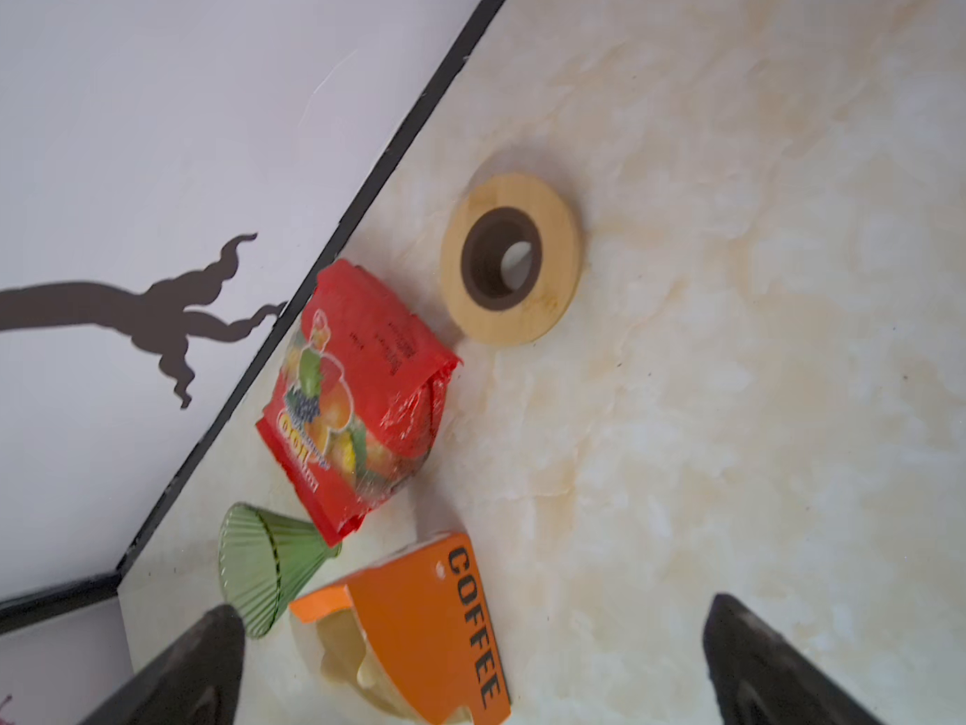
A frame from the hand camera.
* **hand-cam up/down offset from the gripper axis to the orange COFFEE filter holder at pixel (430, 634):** down 168 mm
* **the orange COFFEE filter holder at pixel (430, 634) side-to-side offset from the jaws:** left 22 mm
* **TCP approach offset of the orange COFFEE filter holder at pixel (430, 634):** 112 mm
